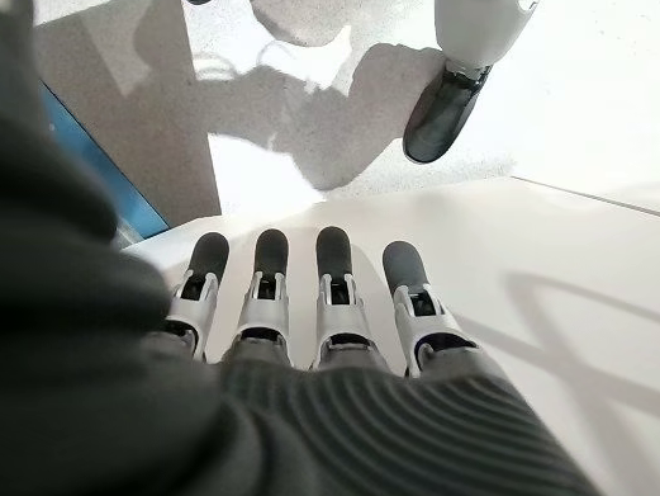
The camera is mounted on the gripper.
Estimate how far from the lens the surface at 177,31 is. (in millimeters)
514mm
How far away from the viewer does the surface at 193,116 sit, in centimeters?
56.1cm
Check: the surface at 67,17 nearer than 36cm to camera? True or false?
false
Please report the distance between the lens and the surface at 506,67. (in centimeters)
52.3cm
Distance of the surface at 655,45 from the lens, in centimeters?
51.1cm
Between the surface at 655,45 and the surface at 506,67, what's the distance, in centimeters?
15.6cm
